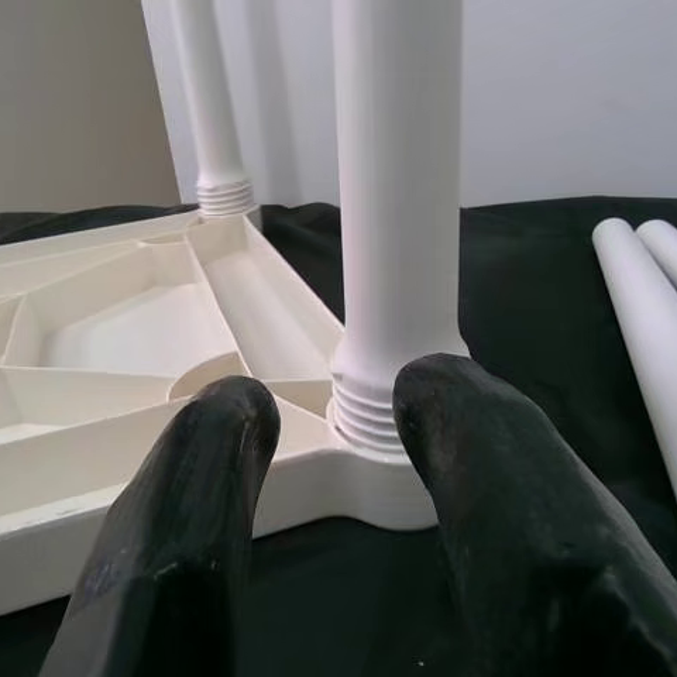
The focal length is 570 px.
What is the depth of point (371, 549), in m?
0.168
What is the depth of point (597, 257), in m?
0.356
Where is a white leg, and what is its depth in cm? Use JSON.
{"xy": [398, 45], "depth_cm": 13.7}
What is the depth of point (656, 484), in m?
0.182
